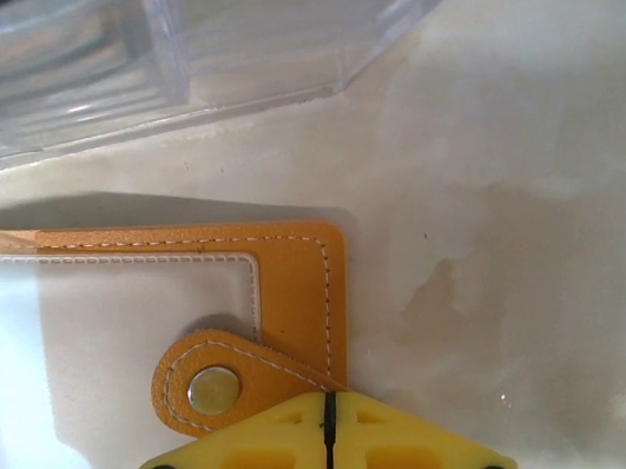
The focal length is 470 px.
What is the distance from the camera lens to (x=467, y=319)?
0.306ft

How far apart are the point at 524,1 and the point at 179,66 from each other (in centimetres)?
6.5

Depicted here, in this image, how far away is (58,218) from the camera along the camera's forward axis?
9.8 centimetres

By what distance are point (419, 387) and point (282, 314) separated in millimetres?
33

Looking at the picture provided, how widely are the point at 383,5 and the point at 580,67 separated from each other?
3.8 centimetres

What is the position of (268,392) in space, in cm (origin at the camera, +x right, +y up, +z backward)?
(-0.9, -3.2, -9.3)

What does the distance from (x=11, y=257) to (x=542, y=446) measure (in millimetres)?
117

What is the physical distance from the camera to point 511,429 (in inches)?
3.78

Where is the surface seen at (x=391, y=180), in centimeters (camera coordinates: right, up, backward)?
(1.5, 1.0, -9.0)

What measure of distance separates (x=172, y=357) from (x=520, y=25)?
0.300 feet

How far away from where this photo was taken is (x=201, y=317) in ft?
0.308

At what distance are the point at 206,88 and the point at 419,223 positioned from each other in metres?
0.049

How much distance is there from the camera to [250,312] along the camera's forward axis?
9.3cm

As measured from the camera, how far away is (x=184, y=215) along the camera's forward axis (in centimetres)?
9.6

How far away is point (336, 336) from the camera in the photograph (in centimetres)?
9.2

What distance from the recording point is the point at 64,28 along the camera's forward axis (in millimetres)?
92

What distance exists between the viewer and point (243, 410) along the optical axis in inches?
3.67

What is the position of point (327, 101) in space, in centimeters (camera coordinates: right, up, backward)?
(0.3, 2.5, -8.9)
